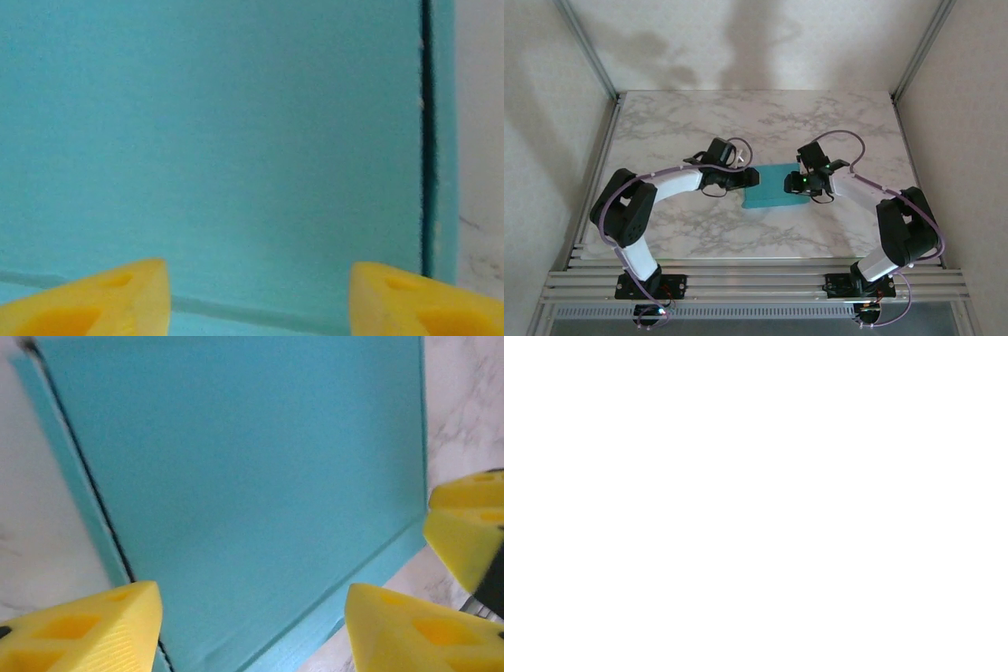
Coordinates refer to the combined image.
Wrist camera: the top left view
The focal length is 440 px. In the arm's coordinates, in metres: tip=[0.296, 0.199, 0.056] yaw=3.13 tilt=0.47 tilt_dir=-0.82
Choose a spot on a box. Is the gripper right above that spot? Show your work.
Box: at (179, 66)
Going straight down, the gripper lands at: (307, 219)
Offset right in the picture ≈ -0.043 m
Offset up in the picture ≈ 0.047 m
Picture right, in the arm's axes = (cos(yaw), sin(yaw)) = (cos(3.13), sin(3.13)) = (-1.000, 0.012)
Picture up, in the arm's axes = (-sin(yaw), cos(yaw)) = (-0.012, -1.000)
Move = offset right · picture right + offset up · picture up = -0.043 · (-1.000, 0.012) + 0.047 · (-0.012, -1.000) = (0.042, -0.048) m
Target = tip + move = (0.296, 0.199) + (0.042, -0.048) = (0.338, 0.151) m
Distance to move = √(0.042² + (-0.048)²) = 0.064 m
Lined up (within 0.02 m)? 0.064 ≥ 0.02, so no
